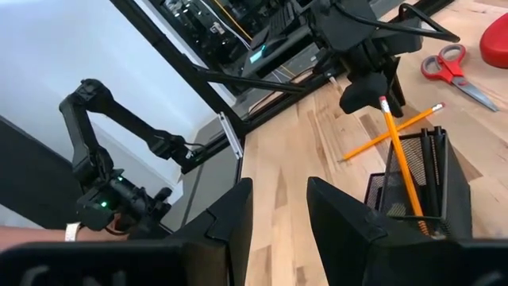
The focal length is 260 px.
<question>Quick sanity check: is the pencil at <385, 107> closer than 10 centimeters to the end effector tips? Reply YES or NO.</question>
<answer>NO</answer>
